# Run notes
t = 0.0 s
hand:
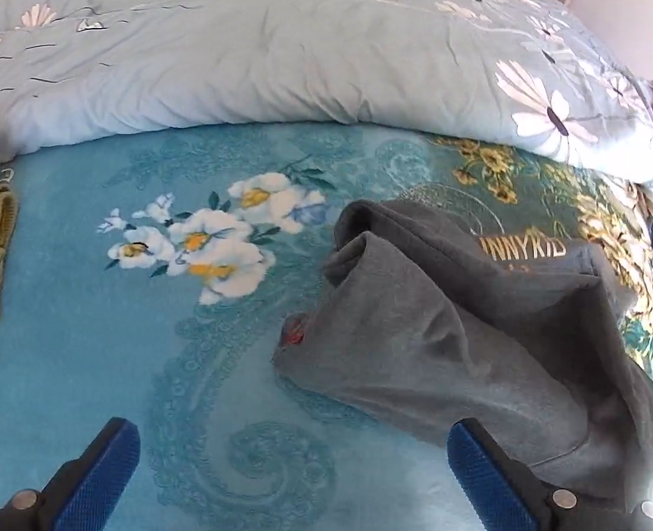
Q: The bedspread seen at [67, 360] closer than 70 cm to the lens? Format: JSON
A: {"result": true}
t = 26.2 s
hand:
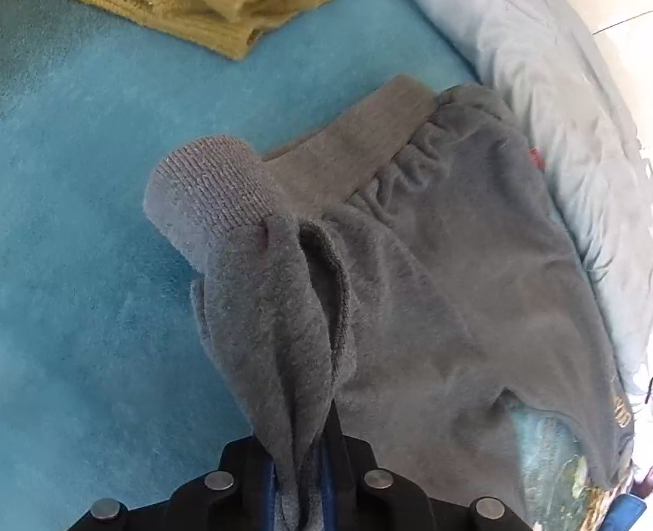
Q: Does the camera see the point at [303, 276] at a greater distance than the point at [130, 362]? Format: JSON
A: {"result": false}
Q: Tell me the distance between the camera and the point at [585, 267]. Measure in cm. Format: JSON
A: {"result_cm": 41.1}
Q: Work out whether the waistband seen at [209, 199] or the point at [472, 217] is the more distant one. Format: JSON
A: {"result": "point at [472, 217]"}
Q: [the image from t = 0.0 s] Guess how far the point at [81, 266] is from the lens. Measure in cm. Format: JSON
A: {"result_cm": 31.6}
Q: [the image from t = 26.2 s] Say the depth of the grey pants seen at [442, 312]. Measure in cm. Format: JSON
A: {"result_cm": 20.7}
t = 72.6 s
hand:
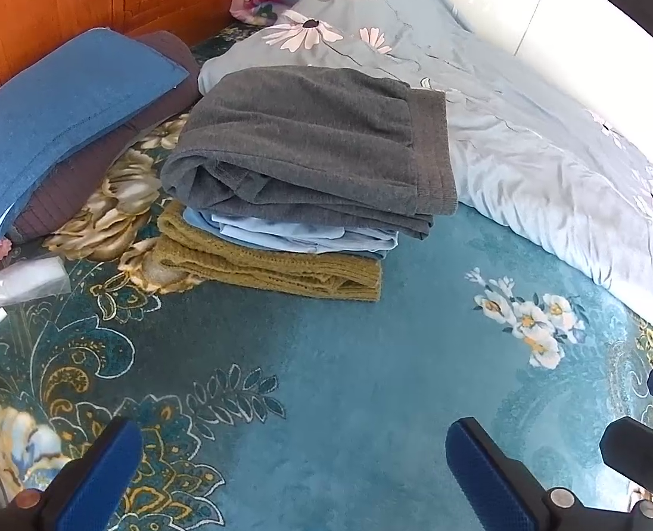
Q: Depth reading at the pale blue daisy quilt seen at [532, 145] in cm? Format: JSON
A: {"result_cm": 68.1}
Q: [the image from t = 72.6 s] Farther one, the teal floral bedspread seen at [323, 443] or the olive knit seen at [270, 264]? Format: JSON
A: {"result": "olive knit"}
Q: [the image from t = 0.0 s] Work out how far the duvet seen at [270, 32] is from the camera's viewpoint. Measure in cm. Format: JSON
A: {"result_cm": 44.2}
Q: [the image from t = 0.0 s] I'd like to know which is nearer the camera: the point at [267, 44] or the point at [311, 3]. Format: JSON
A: {"result": "point at [267, 44]"}
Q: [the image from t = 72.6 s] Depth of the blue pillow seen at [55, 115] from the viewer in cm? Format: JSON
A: {"result_cm": 34.2}
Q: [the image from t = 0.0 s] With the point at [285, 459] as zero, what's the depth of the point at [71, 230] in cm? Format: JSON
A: {"result_cm": 7.5}
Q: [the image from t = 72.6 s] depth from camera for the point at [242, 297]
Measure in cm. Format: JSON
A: {"result_cm": 40.3}
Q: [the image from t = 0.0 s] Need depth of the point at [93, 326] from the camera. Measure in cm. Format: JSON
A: {"result_cm": 28.9}
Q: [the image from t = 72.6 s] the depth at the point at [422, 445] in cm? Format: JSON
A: {"result_cm": 34.3}
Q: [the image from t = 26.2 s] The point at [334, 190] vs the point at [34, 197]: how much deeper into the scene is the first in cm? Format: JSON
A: {"result_cm": 6.0}
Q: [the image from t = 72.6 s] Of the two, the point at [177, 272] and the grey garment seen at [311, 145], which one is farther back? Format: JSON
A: {"result": "point at [177, 272]"}
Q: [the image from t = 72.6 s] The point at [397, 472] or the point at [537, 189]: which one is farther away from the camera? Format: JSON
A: {"result": "point at [537, 189]"}
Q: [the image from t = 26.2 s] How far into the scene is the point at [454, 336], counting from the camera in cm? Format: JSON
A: {"result_cm": 21.0}
